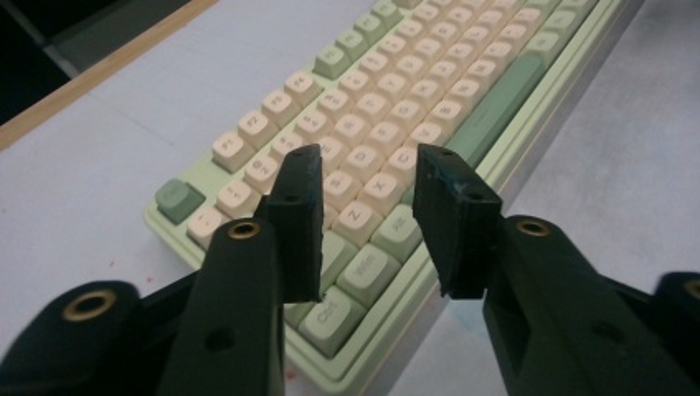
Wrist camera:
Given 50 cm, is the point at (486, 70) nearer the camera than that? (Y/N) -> Y
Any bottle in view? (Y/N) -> N
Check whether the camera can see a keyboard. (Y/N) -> Y
